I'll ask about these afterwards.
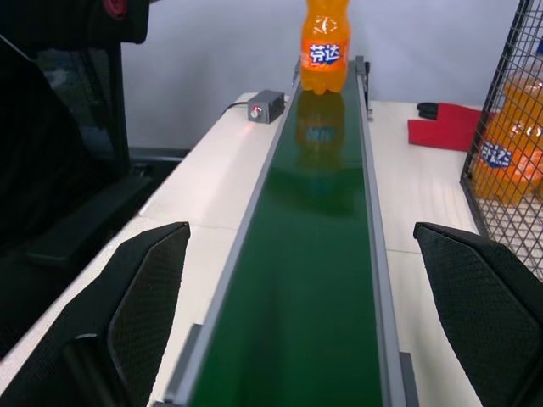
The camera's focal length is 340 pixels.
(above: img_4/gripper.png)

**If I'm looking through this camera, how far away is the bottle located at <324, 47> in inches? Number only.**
15.9

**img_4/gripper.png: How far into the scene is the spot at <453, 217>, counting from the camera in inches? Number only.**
13.4

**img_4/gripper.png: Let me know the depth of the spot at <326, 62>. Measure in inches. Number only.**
16.3

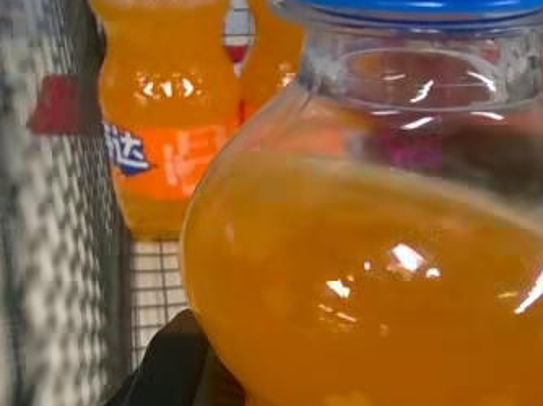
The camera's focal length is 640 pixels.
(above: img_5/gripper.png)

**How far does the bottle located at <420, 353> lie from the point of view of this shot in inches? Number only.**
2.4

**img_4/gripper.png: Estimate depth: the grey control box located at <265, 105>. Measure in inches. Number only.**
20.6

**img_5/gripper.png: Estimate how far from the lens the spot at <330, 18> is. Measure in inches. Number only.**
2.6

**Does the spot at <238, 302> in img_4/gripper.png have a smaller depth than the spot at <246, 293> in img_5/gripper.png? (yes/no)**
No

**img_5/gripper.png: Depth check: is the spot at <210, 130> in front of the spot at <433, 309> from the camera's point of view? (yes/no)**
No

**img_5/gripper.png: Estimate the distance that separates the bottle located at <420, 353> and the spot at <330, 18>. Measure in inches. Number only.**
1.4

